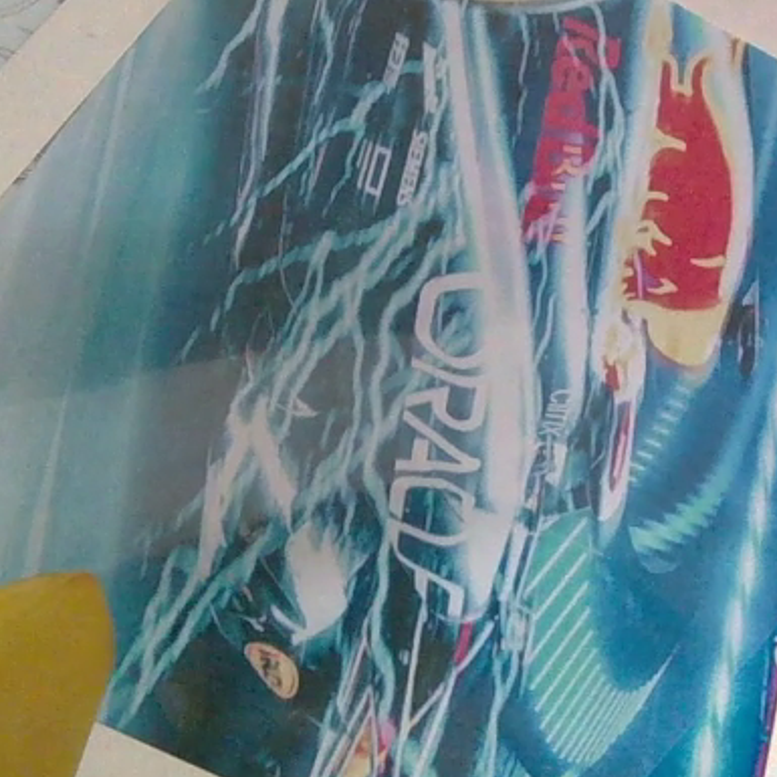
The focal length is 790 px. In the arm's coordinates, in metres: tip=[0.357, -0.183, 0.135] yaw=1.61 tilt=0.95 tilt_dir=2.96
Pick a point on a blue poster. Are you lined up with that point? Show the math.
Blue poster: pixel (398, 334)
Where the gripper would land if lowered vertically: (363, 657)
Error right in the image ≈ 0.004 m
Error up in the image ≈ 0.087 m
Image right, in the arm's axes = (cos(yaw), sin(yaw)) = (cos(1.61), sin(1.61)) = (-0.039, 0.999)
Image up, in the arm's axes = (-sin(yaw), cos(yaw)) = (-0.999, -0.039)
Move = error right × image right + error up × image up = 0.004 × (-0.039, 0.999) + 0.087 × (-0.999, -0.039) = (-0.087, 0.001) m
Target = tip + move = (0.357, -0.183) + (-0.087, 0.001) = (0.270, -0.182) m
Distance to move = √((-0.087)² + 0.001²) = 0.087 m
Lined up (within 0.02 m)? 0.087 ≥ 0.02, so no
